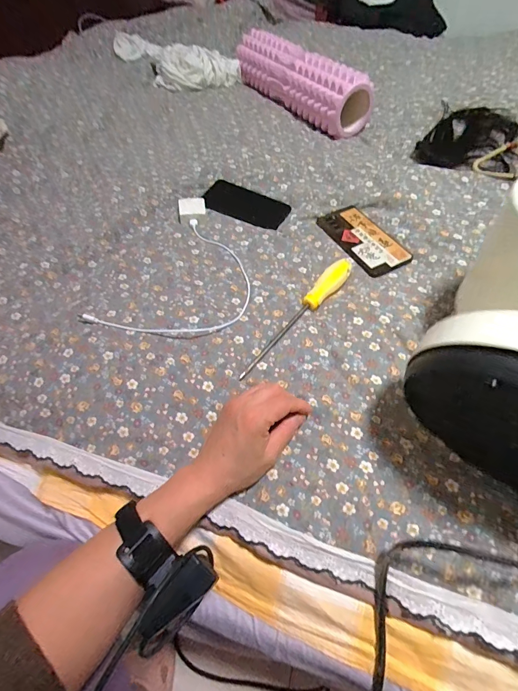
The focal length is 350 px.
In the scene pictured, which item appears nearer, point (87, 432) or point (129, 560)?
point (129, 560)

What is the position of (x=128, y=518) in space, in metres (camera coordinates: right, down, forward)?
(-0.123, 0.162, 0.333)

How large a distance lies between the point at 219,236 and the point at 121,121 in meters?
0.444

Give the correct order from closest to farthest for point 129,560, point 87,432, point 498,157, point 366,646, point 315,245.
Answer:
point 129,560
point 366,646
point 87,432
point 315,245
point 498,157

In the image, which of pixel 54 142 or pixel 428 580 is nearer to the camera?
pixel 428 580

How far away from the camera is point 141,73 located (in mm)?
949

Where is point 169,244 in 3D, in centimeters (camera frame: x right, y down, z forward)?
(-14.5, -16.3, 56.3)

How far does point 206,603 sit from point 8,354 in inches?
14.79

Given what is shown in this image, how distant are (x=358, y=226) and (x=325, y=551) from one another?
0.466 metres

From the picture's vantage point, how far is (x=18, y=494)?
431 mm

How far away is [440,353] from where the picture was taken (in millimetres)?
283

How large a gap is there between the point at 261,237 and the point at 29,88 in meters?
0.615

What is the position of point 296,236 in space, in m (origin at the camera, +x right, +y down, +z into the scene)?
(0.062, -0.179, 0.577)

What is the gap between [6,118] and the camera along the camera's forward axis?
0.649 m

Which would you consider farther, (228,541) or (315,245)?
(315,245)

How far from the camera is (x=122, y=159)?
27.71 inches

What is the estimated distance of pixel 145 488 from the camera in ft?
1.241

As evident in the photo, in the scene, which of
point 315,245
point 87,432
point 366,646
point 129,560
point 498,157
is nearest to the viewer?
point 129,560

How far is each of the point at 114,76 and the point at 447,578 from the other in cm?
120.6

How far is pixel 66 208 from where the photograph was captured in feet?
2.092

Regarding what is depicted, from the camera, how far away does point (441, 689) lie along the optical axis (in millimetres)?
317

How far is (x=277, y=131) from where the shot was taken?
0.786 m

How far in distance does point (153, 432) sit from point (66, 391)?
116mm
